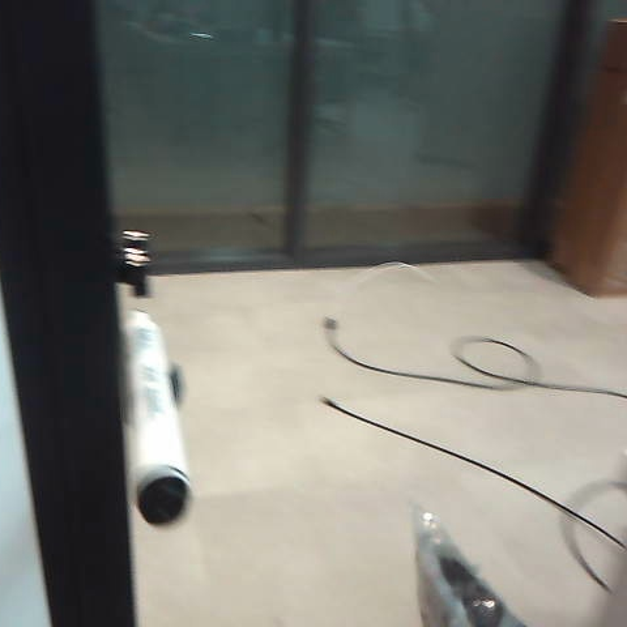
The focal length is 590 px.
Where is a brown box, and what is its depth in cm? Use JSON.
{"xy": [611, 157], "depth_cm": 208.5}
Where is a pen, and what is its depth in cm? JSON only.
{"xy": [153, 417], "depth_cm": 19.2}
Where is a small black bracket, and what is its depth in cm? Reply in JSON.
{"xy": [135, 256], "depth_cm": 19.2}
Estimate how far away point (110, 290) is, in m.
0.183
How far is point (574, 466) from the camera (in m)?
1.437
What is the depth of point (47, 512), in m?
0.228
